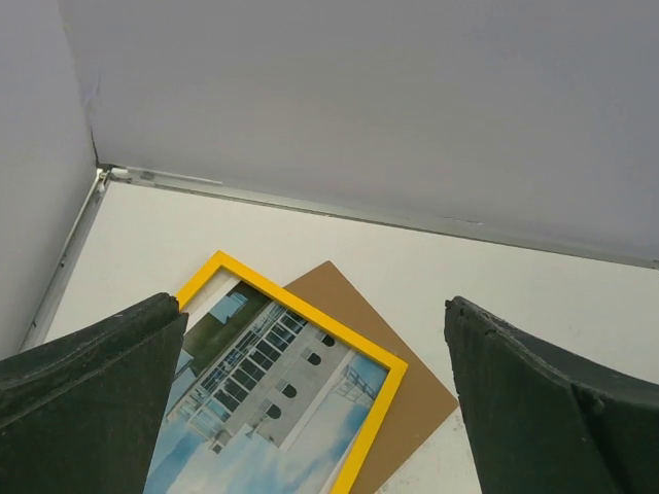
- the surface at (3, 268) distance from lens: 53 centimeters
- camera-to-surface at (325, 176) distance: 79 centimeters
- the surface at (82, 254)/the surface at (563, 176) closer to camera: the surface at (82, 254)
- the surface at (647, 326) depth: 83 centimeters
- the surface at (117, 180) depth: 76 centimeters
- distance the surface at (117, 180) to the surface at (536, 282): 78 centimeters
